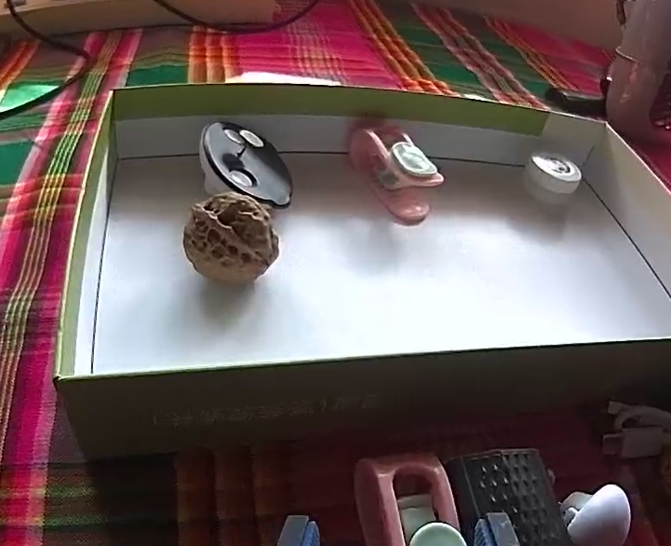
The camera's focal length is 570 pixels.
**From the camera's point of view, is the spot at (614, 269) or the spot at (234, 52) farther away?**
The spot at (234, 52) is further.

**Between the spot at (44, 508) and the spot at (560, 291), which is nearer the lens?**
That would be the spot at (44, 508).

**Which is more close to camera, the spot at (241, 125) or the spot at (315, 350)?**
Pretty sure it's the spot at (315, 350).

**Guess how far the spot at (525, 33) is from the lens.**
Depth: 52.9 cm.

